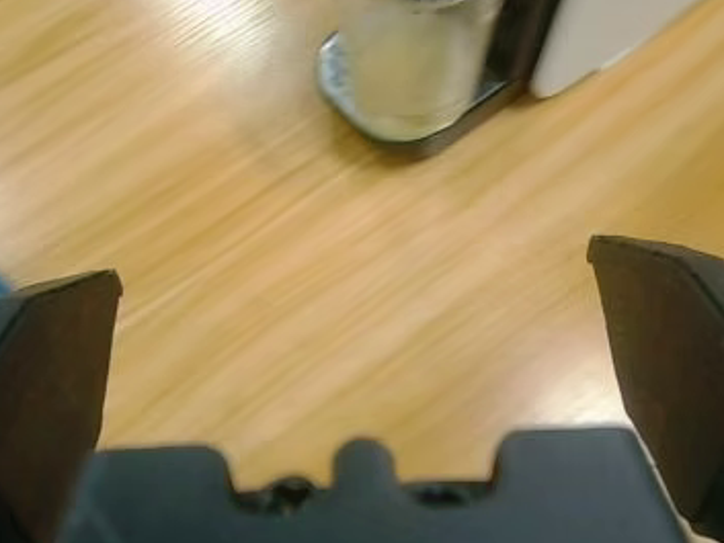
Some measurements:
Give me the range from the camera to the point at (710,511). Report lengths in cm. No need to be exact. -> 8
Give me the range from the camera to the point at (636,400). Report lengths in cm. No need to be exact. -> 10
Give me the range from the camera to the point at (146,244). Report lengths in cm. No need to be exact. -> 31
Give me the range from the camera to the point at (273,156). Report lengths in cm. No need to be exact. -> 33
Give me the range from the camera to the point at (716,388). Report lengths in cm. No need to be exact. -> 8
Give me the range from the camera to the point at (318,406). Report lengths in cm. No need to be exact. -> 28
